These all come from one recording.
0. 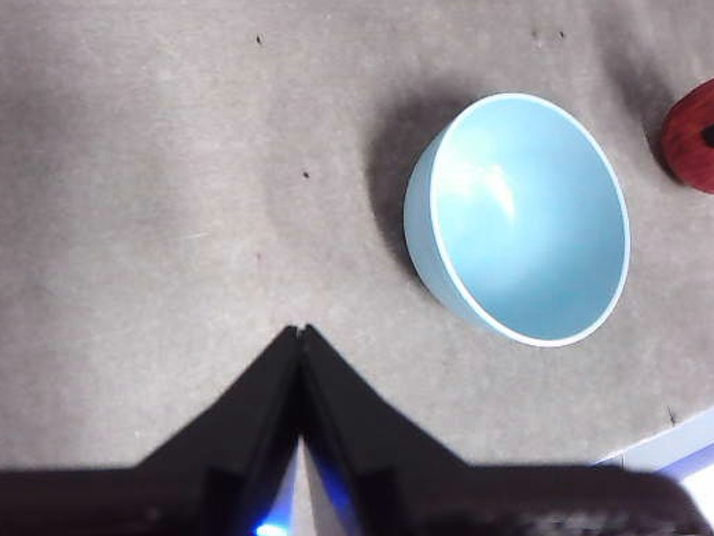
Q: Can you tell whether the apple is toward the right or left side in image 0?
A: right
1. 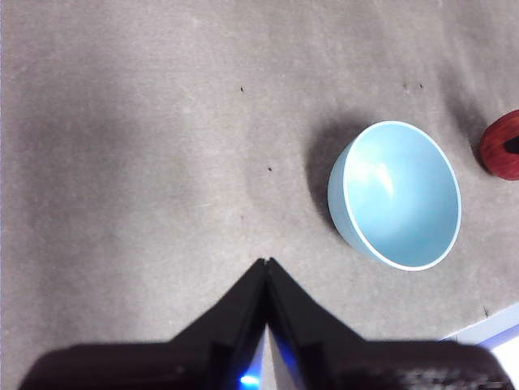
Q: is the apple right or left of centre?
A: right
